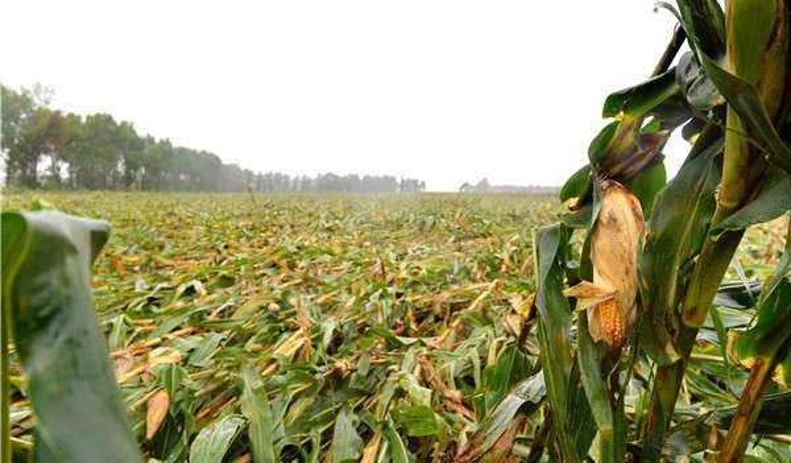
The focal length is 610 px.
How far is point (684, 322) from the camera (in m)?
0.742
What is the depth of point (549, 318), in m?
0.813
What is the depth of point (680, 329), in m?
0.748
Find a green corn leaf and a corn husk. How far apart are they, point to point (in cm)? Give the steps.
Green corn leaf: at (675, 240), depth ≈ 74.7 cm
Corn husk: at (612, 267), depth ≈ 74.6 cm
Gap across the image ≈ 8.4 cm
Depth gap = 74.7 − 74.6 = 0.1 cm
Straight-line distance = √(gap across the image² + depth gap²) = √(8.4² + 0.1²) = 8.4 cm
